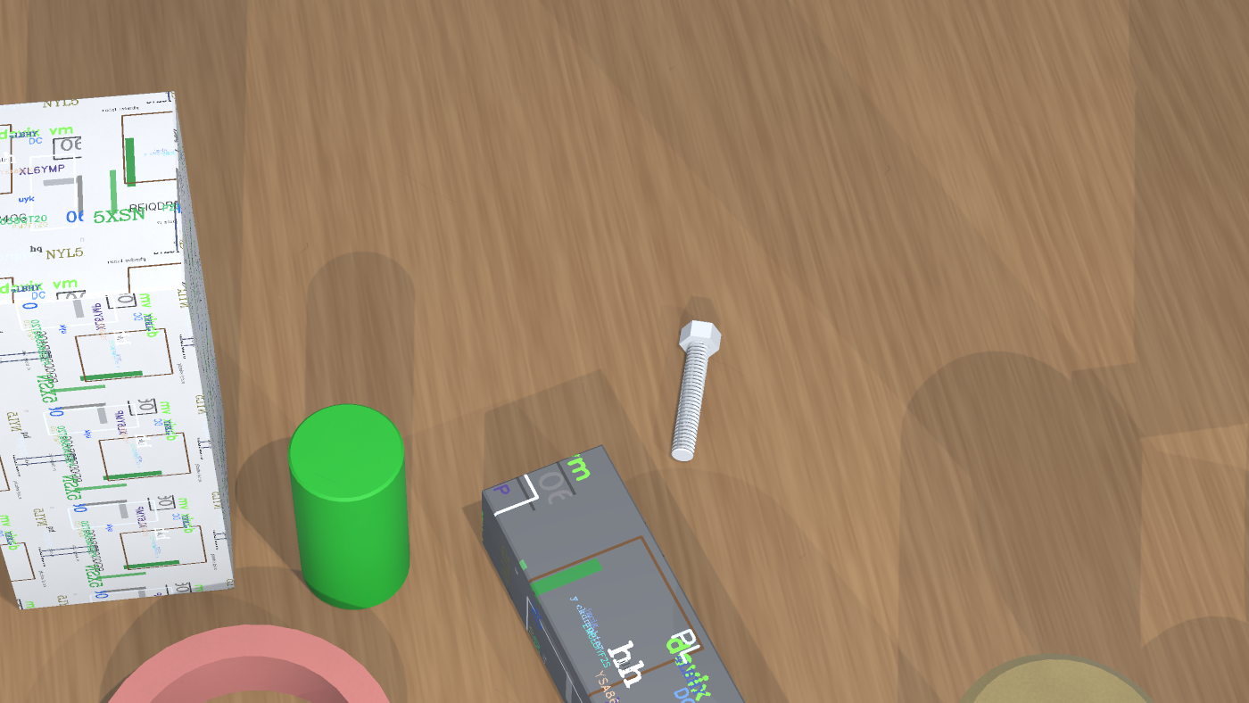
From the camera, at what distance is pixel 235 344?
0.969 m

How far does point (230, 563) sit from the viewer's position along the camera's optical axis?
89.9cm

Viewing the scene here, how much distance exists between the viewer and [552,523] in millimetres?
891

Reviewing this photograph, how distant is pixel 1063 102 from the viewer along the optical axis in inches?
41.21

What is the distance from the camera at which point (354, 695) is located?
86.5 centimetres

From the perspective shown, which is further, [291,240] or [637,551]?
[291,240]

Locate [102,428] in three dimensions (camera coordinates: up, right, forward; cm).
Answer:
(-2.3, -15.8, 82.2)

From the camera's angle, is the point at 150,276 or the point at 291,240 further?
the point at 291,240

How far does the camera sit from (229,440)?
0.946 metres

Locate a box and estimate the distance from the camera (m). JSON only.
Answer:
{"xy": [105, 359], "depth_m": 0.793}

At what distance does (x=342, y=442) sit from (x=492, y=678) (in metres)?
0.098

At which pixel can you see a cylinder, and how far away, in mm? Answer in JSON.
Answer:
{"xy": [350, 505], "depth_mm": 853}

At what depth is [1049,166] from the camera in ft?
3.375

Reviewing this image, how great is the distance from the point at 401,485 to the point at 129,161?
0.471ft

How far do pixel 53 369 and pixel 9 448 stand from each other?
44 millimetres

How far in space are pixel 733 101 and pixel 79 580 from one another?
0.316 metres

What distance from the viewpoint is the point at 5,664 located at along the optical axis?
0.894m

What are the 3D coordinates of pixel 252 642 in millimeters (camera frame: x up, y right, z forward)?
(-94, -120, 875)

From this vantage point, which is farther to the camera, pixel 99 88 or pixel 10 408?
pixel 99 88
